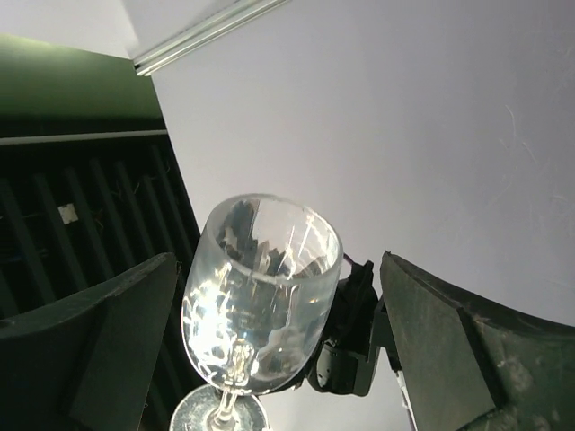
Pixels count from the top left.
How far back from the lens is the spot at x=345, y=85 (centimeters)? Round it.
60 centimeters

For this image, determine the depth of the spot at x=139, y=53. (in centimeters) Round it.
73 centimeters

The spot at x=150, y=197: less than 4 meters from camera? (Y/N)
Y

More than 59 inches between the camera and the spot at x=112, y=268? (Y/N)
Y

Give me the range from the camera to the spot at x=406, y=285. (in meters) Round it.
0.12 meters

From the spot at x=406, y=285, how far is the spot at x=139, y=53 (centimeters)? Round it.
79 centimeters

